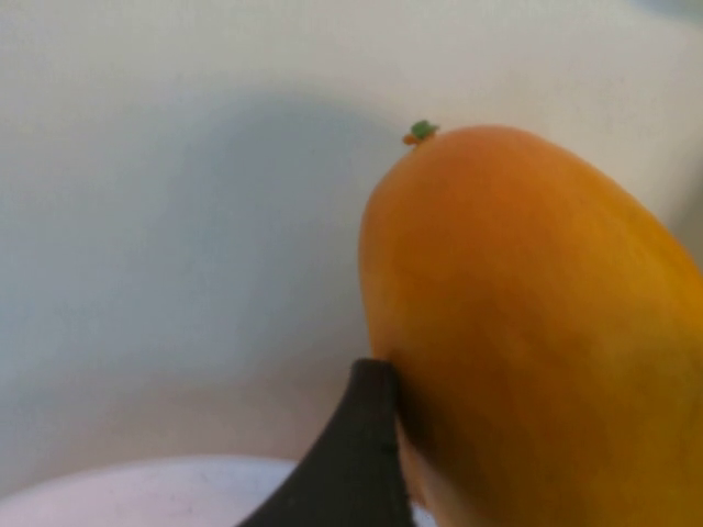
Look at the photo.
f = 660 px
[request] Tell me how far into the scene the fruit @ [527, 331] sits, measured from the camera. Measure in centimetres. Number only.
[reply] 8.9
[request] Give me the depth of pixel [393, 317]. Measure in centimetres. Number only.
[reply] 10.8
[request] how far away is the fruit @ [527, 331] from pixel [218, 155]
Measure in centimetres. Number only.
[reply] 9.1
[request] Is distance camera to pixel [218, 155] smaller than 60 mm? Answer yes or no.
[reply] No.
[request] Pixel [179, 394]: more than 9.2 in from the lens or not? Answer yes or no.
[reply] No.
